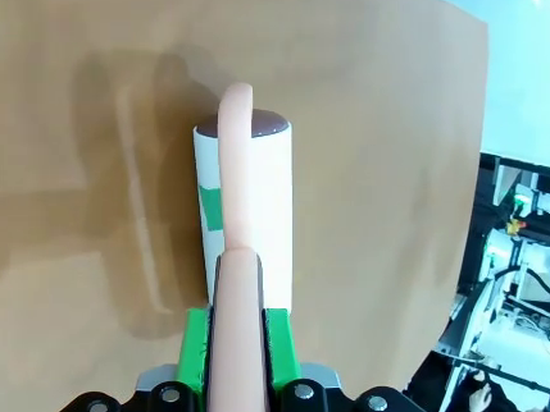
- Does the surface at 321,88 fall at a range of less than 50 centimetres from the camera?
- yes
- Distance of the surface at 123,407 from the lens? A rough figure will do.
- 9 centimetres
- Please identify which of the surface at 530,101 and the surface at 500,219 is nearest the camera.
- the surface at 530,101
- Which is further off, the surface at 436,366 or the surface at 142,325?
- the surface at 436,366
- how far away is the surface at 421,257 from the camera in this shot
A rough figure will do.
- 56 centimetres
